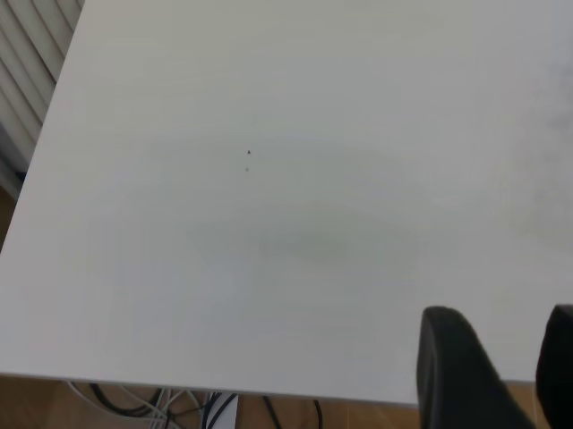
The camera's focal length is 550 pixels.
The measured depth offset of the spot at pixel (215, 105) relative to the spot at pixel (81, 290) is 3.7 inches.
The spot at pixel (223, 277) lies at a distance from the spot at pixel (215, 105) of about 7.6 inches.
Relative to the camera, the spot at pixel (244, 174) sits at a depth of 20.9 inches.
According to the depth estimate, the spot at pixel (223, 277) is 19.0 inches from the camera.
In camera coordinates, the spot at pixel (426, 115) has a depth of 22.1 inches.
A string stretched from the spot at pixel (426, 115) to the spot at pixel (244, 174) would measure 7.7 inches.
